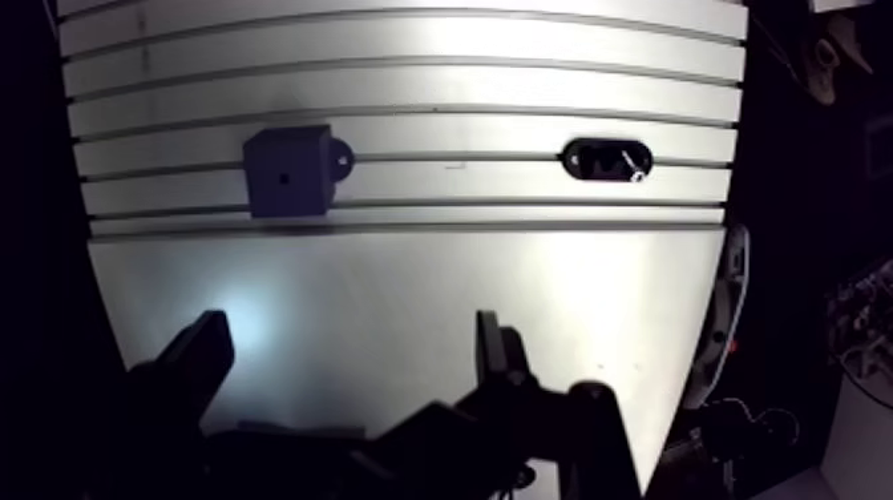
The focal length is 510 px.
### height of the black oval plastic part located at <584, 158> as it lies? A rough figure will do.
3 centimetres

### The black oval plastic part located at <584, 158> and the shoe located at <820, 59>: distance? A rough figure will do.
145 centimetres

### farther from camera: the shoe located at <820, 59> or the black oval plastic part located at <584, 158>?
The shoe

